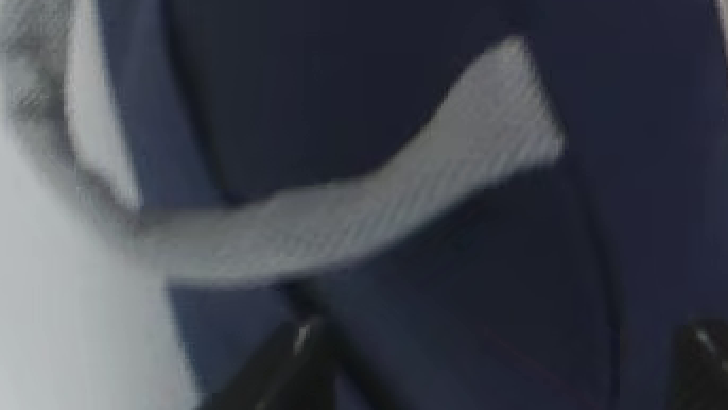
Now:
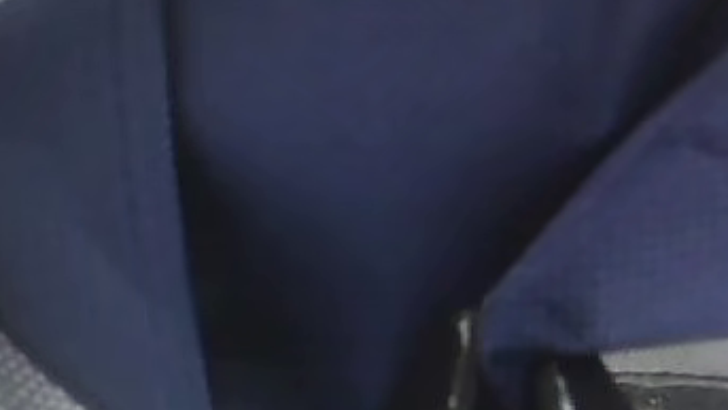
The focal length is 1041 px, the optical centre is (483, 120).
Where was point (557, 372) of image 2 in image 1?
on the gripper
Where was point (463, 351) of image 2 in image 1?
on the gripper
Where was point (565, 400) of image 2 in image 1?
on the gripper
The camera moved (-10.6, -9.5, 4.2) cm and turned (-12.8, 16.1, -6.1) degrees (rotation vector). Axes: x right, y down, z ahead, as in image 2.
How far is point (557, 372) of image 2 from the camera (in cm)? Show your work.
Match in image 1: it moves with the camera, so can't triangulate
Depth by eye ≈ 10.1 cm
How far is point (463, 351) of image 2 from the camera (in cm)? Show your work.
Match in image 1: it moves with the camera, so can't triangulate
Depth by eye ≈ 10.5 cm
